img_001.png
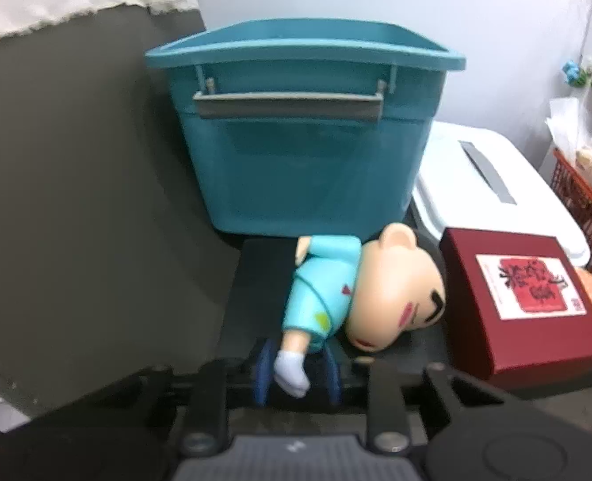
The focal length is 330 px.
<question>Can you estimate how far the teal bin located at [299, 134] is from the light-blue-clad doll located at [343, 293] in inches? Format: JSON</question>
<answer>{"result_in": 3.9}</answer>
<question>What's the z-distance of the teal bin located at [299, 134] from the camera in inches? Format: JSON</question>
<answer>{"result_in": 7.4}</answer>
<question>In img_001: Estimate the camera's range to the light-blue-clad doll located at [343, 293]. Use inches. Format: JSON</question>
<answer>{"result_in": 6.0}</answer>
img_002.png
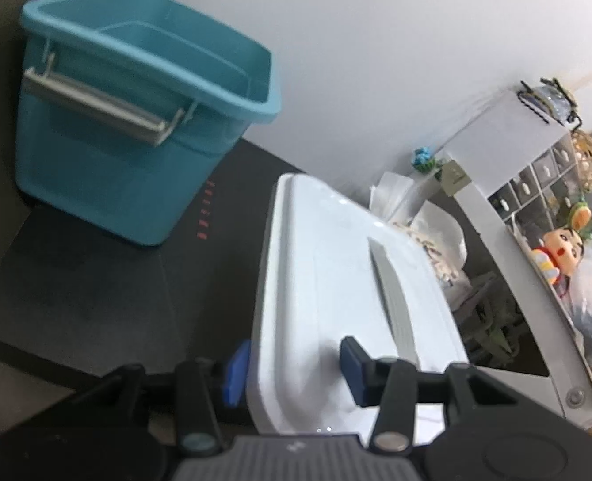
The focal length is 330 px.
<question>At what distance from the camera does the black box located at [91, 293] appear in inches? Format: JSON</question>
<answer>{"result_in": 7.7}</answer>
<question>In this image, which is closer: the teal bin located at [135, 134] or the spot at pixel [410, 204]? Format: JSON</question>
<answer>{"result": "teal bin located at [135, 134]"}</answer>
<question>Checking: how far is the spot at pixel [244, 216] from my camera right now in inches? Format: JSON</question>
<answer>{"result_in": 14.6}</answer>
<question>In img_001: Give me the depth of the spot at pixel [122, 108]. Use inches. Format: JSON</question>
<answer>{"result_in": 6.5}</answer>
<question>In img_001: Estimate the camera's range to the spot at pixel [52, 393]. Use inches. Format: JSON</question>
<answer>{"result_in": 3.4}</answer>
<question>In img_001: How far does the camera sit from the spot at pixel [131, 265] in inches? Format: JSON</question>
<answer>{"result_in": 6.3}</answer>
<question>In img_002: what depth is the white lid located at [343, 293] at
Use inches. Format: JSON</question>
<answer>{"result_in": 7.8}</answer>
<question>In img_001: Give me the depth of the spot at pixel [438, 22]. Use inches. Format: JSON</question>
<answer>{"result_in": 14.0}</answer>
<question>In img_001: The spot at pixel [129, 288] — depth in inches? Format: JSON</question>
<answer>{"result_in": 6.0}</answer>
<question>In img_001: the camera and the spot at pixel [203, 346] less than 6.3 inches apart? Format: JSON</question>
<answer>{"result": false}</answer>
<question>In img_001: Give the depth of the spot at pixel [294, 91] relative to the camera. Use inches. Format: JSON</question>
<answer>{"result_in": 6.5}</answer>
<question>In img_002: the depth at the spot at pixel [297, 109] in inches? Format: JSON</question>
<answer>{"result_in": 19.0}</answer>
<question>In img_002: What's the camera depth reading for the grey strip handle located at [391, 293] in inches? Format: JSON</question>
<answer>{"result_in": 8.3}</answer>
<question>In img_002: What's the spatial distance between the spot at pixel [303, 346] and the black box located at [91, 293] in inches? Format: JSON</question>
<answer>{"result_in": 6.1}</answer>
